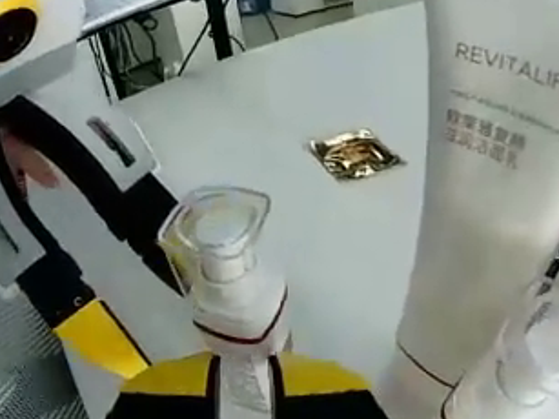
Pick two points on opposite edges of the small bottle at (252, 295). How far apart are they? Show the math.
True size ≈ 2.9 cm
Endpoints: (193, 307), (286, 289)
Size in the image = √((286 − 193)² + (307 − 289)²) = 95 px
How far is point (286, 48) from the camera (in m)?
0.585
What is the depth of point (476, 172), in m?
0.086
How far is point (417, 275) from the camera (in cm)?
12.2
